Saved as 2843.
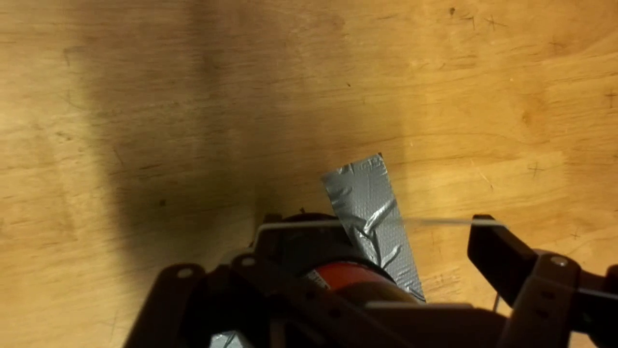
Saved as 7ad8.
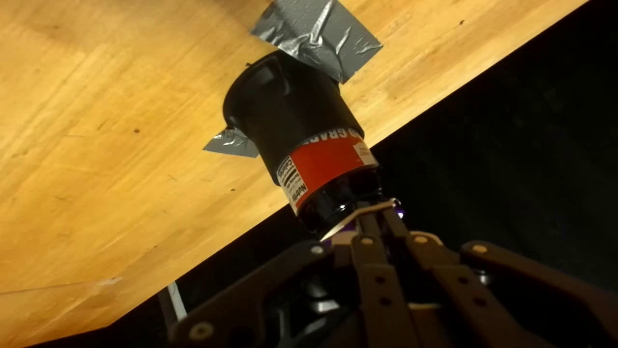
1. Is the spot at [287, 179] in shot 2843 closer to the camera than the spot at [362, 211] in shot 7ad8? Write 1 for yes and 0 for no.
0
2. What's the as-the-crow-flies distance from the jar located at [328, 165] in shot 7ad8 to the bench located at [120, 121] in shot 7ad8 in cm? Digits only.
14.6
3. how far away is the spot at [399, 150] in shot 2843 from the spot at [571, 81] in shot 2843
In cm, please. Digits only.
16.5
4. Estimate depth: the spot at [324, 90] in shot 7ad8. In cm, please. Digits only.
27.3
